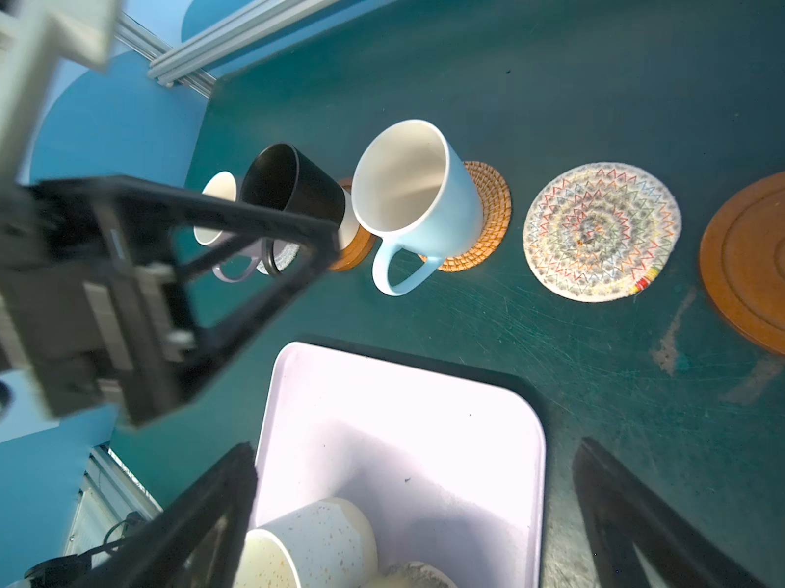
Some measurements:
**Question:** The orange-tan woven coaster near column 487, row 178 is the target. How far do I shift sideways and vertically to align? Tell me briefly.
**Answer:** 8.3 centimeters to the right and 1.8 centimeters up, roughly.

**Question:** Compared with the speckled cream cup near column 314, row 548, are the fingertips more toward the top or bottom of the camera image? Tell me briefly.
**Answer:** The fingertips are closer to the top edge than the speckled cream cup near column 314, row 548.

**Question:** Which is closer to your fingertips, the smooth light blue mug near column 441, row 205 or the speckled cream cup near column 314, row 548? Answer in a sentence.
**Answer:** The smooth light blue mug is the nearer one.

